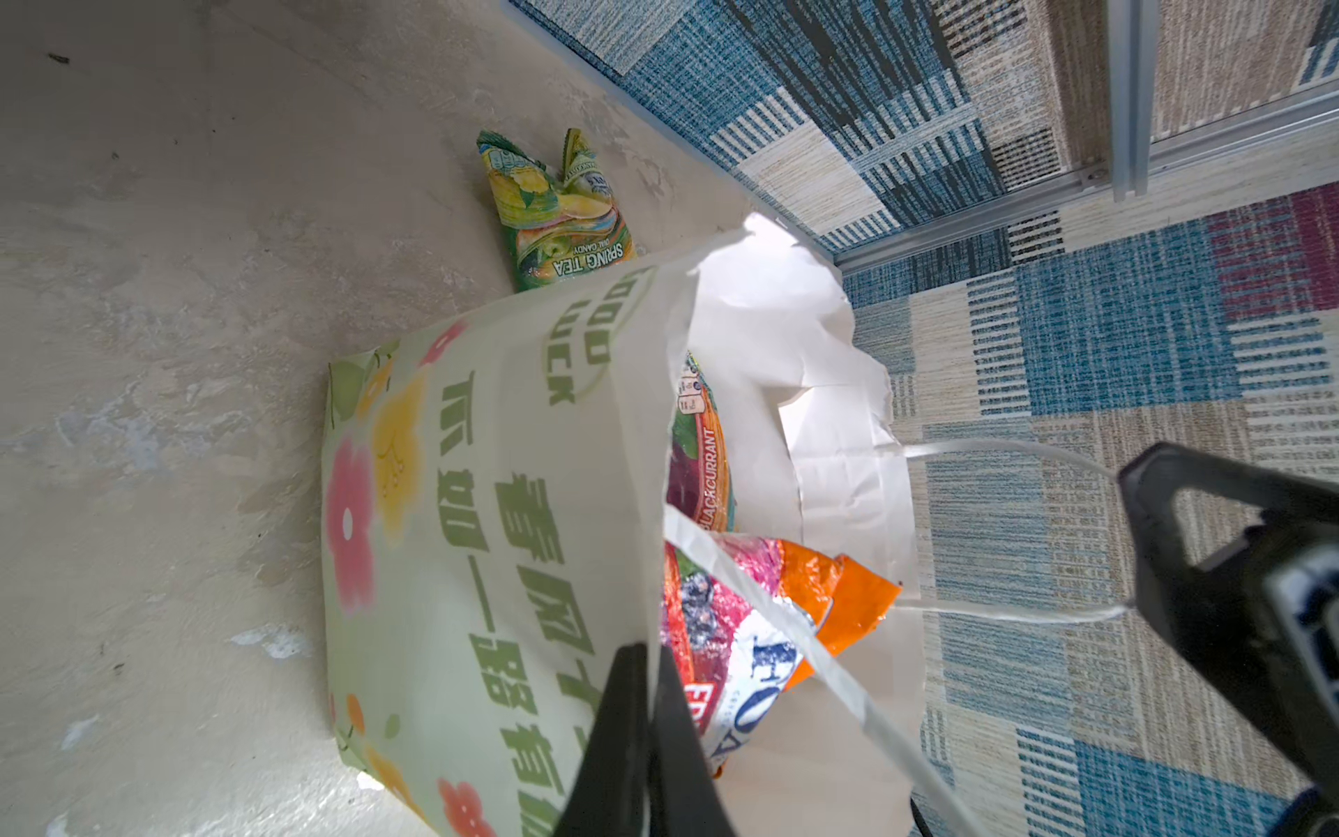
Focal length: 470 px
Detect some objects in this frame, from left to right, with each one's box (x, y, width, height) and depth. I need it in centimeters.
- green yellow candy packet: [477, 128, 158, 162]; 37.0 cm
- red orange snack packet: [661, 533, 239, 236]; 15.6 cm

